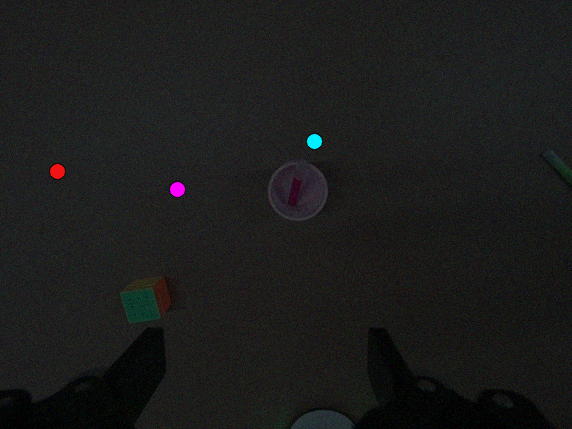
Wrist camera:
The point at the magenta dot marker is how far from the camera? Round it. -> 24 inches.
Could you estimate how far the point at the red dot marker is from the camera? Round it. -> 24 inches.
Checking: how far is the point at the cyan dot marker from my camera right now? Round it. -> 24 inches.
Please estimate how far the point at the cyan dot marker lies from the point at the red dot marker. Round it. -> 18 inches.
